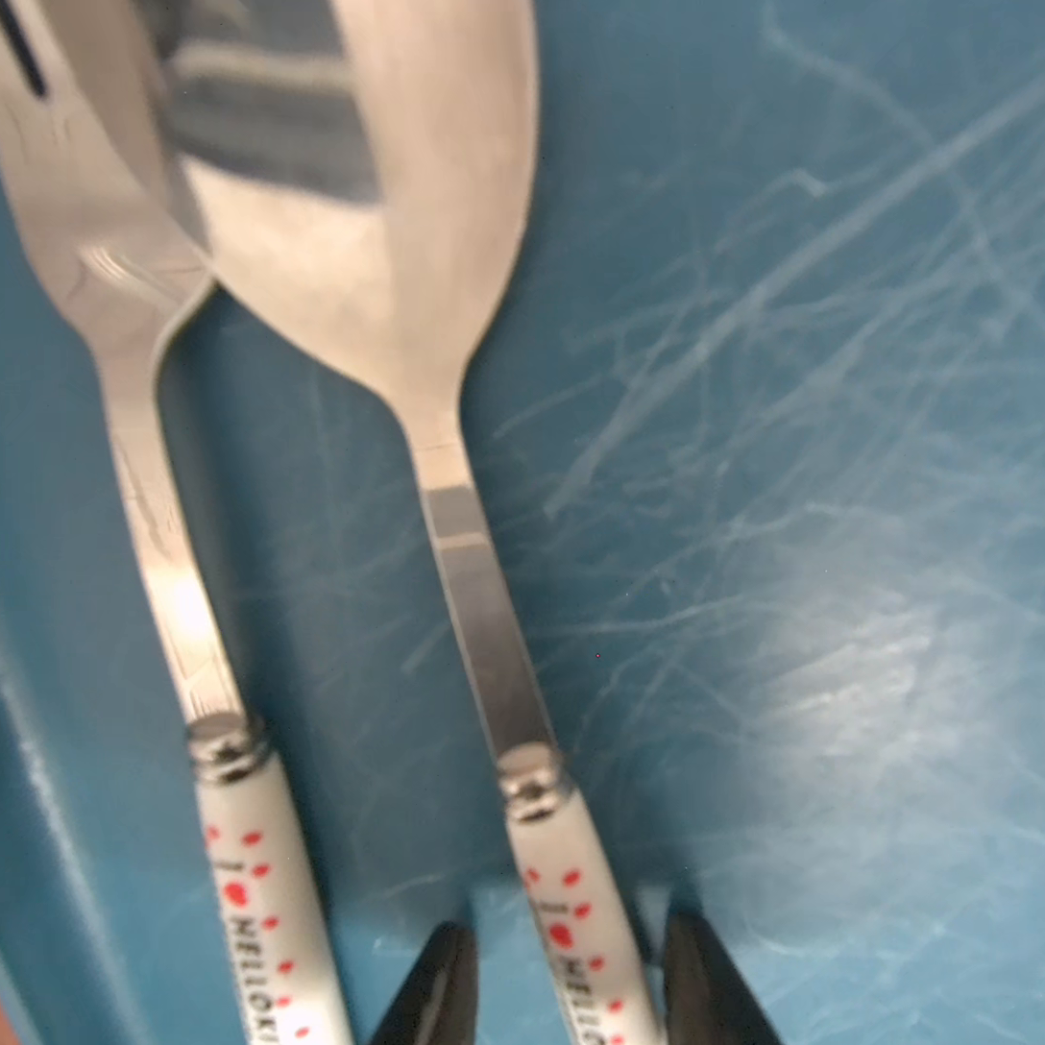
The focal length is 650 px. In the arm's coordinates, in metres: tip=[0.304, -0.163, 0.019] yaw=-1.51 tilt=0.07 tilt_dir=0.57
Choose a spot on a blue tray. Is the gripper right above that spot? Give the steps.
Blue tray: at (988, 395)
Spot straight below the gripper: (581, 927)
Gap right in the image: about 0.042 m
Gap up in the image: about 0.073 m
Image right, in the arm's axes = (cos(yaw), sin(yaw)) = (cos(-1.51), sin(-1.51)) = (0.061, -0.998)
Image up, in the arm's axes = (-sin(yaw), cos(yaw)) = (0.998, 0.061)
Move = gap right * image right + gap up * image up = 0.042 * (0.061, -0.998) + 0.073 * (0.998, 0.061) = (0.075, -0.037) m
Goal = tip + move = (0.304, -0.163) + (0.075, -0.037) = (0.379, -0.200) m
Distance to move = sqrt(0.075^2 + (-0.037)^2) = 0.084 m
Lined up (within 0.02 m)? 0.084 >= 0.02, so no
